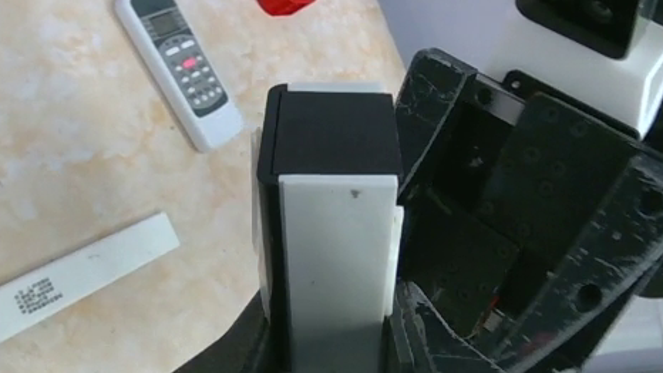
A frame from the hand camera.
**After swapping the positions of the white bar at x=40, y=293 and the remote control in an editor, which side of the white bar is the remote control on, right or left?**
Left

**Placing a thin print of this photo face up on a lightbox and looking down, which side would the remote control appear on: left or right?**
Left

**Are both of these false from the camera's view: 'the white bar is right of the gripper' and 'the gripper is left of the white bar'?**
Yes

